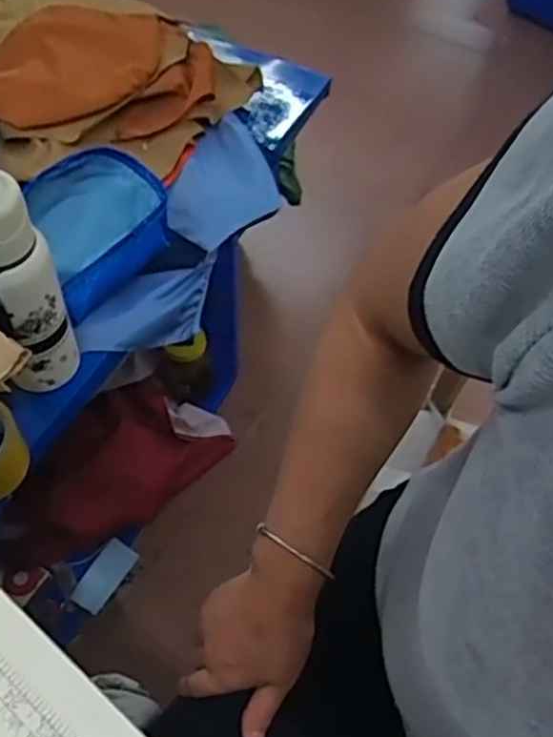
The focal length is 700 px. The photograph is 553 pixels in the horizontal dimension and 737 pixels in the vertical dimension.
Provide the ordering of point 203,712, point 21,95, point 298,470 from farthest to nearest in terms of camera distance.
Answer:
point 21,95 → point 203,712 → point 298,470

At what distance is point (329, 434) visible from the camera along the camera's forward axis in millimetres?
446

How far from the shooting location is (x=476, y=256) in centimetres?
26.0

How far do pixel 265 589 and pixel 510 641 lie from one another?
234 mm

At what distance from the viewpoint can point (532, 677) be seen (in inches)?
10.10

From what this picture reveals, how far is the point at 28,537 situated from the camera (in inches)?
41.49

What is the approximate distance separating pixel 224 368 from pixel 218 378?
0.068ft

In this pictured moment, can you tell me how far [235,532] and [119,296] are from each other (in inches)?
21.23

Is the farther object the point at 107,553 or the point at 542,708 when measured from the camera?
the point at 107,553

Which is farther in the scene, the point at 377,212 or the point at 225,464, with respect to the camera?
the point at 377,212

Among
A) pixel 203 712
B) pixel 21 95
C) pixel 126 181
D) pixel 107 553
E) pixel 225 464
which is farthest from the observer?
pixel 225 464

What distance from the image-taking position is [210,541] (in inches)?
44.92

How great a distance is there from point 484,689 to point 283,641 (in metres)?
0.212

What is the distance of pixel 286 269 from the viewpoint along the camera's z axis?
6.267ft

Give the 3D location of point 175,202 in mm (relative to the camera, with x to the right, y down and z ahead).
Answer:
(-122, -188, 839)

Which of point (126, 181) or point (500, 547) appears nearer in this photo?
point (500, 547)

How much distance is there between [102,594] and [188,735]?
1.994 ft

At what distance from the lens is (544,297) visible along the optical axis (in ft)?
0.817

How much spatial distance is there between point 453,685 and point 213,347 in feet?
3.106

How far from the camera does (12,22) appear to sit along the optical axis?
943mm

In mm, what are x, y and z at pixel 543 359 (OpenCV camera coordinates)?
(87, -1, 246)

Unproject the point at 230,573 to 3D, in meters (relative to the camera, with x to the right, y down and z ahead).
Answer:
(-0.079, 0.347, 1.138)

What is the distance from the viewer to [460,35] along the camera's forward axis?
1.969m
